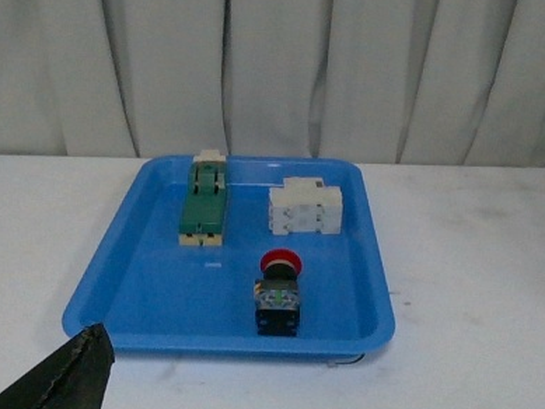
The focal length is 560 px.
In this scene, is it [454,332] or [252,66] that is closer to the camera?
[454,332]

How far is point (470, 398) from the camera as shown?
1.341 ft

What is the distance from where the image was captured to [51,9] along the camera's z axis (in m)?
0.61

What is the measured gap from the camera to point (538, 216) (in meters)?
0.63

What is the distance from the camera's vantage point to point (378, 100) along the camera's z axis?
67.9 cm

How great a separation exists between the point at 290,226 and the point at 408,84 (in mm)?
238

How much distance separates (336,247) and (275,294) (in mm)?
135

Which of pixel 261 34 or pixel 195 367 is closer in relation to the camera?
pixel 195 367

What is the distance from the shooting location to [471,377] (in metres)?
0.43

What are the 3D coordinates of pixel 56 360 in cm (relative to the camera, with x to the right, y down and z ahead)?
(-3.3, 2.4, 8.6)

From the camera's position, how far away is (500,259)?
0.56m

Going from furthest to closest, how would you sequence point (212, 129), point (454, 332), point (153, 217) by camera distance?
point (212, 129), point (153, 217), point (454, 332)

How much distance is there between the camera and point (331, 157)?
2.384ft

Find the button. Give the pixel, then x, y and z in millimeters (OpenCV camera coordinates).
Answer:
(280, 287), at (7, 69, 466)

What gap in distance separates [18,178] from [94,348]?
0.67 m

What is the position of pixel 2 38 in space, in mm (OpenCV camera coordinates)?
(-313, -192, 650)

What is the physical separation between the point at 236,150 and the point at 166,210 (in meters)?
0.14

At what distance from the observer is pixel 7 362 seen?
0.43 m
